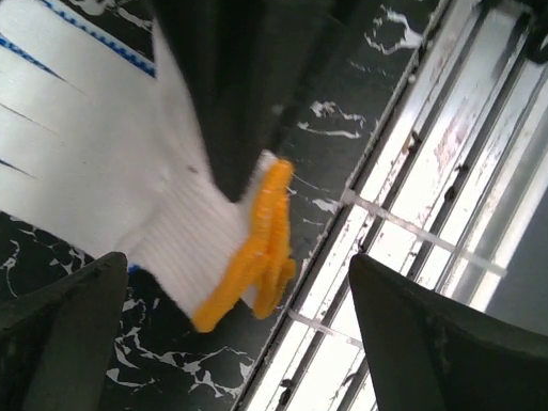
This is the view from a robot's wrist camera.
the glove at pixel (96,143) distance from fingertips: 12.6 cm
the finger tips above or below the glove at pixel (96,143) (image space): below
